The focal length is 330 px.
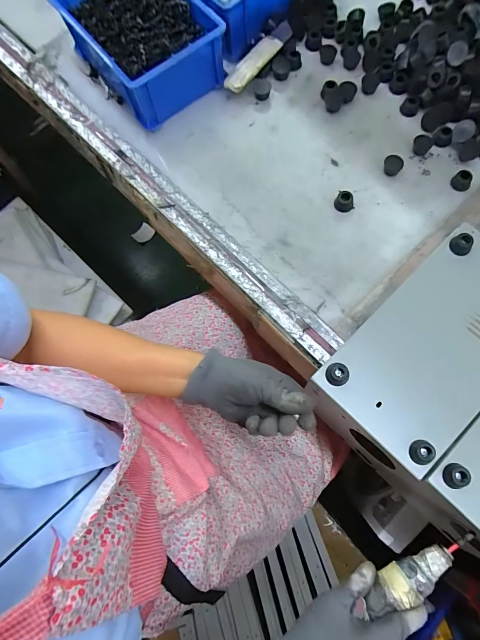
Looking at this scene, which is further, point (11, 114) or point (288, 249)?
point (11, 114)

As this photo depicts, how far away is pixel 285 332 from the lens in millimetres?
391

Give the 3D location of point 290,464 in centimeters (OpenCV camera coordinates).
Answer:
(7.7, 21.9, 45.9)

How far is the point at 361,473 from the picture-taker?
0.706 meters

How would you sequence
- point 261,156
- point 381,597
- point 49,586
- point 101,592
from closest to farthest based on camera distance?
point 49,586 < point 101,592 < point 381,597 < point 261,156

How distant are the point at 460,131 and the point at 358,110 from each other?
136mm

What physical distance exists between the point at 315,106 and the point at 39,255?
964 millimetres

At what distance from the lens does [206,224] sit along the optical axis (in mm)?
451

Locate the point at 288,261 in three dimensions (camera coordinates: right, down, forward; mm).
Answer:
(64, -66, 425)

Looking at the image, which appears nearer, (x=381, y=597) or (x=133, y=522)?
(x=133, y=522)

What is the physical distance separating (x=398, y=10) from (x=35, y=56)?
51.5 cm

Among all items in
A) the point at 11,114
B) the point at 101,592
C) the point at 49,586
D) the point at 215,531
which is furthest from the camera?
the point at 11,114

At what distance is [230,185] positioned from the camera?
1.539 feet

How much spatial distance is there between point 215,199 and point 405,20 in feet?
1.243

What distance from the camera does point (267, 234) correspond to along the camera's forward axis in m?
0.442

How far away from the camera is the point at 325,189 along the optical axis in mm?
454

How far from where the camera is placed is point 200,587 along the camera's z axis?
0.346m

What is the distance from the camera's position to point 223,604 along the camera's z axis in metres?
0.522

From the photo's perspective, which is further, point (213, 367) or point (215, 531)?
point (215, 531)

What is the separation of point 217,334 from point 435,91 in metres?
0.429

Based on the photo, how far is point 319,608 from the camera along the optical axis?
278 millimetres

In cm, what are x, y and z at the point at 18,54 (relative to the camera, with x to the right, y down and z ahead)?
(-30.5, -36.0, 57.1)

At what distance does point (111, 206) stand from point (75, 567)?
1.314 metres
